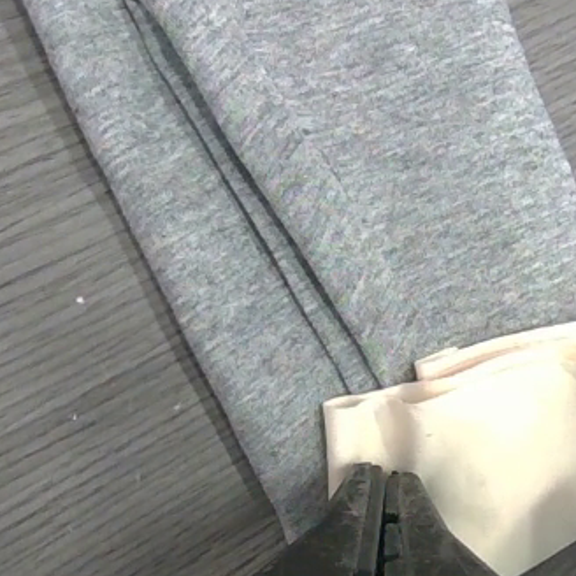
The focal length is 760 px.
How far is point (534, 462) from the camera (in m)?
0.151
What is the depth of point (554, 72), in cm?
17.7
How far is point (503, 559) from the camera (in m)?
0.155
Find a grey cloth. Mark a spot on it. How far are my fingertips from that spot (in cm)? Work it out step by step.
Where the fingertips would meet: at (380, 487), depth ≈ 14.9 cm
Grey cloth: at (308, 106), depth ≈ 14.4 cm
Ahead = object depth - fingertip depth = 14.4 - 14.9 = -0.5 cm
Right of the fingertips ≈ -1.4 cm
Down from the fingertips ≈ -7.3 cm
Distance = √(ahead² + right² + down²) = √((-0.5)² + (-1.4)² + (-7.3)²) = 7.4 cm
